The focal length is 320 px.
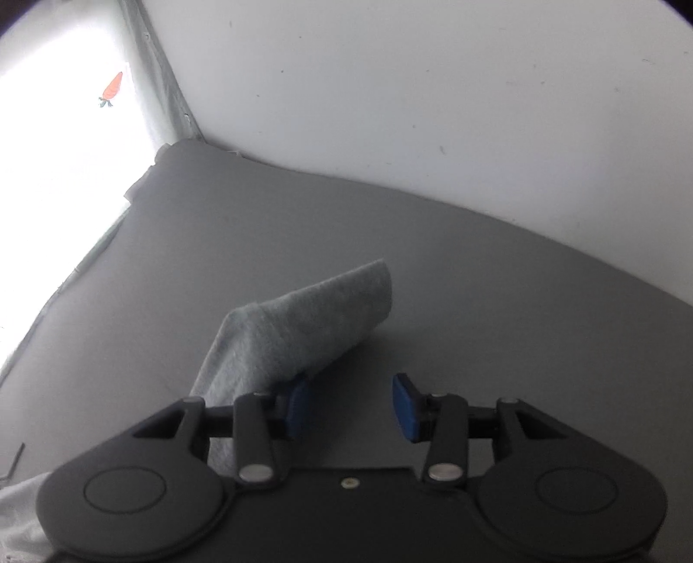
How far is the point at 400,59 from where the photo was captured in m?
0.186

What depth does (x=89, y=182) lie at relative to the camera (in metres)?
0.357

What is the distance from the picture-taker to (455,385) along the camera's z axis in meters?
0.173

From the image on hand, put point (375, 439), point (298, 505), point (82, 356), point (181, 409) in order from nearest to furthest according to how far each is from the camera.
1. point (298, 505)
2. point (181, 409)
3. point (375, 439)
4. point (82, 356)

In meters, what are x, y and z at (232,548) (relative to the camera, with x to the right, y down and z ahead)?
(-0.019, 0.038, 0.036)

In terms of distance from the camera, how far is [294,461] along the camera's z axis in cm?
16.2

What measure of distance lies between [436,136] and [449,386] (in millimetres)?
188

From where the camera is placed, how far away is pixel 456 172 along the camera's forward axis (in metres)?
0.241

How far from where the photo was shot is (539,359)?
0.169m

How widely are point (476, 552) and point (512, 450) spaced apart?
3.2 centimetres

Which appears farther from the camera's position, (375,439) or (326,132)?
(326,132)

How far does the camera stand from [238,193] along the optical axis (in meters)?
0.360

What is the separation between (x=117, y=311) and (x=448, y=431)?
367 mm

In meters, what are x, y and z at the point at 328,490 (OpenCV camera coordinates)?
(-0.005, 0.035, 0.052)

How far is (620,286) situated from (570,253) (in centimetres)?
4.9

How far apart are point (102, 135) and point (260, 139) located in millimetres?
287

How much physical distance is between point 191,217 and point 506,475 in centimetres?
40.9

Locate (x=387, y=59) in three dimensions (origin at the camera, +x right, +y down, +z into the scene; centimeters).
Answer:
(2.6, -18.2, 19.2)

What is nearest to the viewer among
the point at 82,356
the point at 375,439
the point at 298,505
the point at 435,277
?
the point at 298,505

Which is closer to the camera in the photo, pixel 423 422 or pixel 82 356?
pixel 423 422

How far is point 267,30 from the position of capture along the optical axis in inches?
8.60

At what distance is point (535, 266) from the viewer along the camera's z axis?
0.671 ft

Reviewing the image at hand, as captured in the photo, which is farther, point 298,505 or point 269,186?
point 269,186
